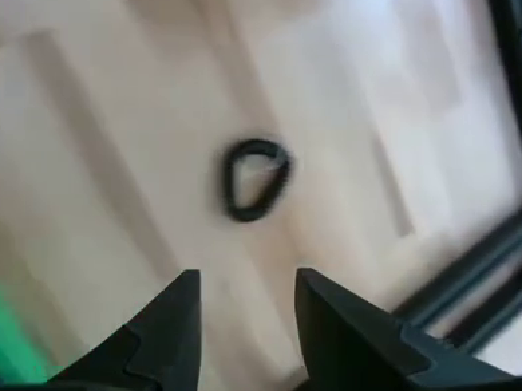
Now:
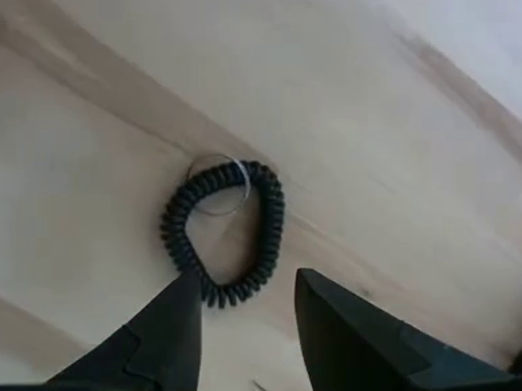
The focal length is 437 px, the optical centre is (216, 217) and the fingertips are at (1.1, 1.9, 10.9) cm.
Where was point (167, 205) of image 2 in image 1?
[228, 156]
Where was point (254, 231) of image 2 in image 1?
[269, 184]
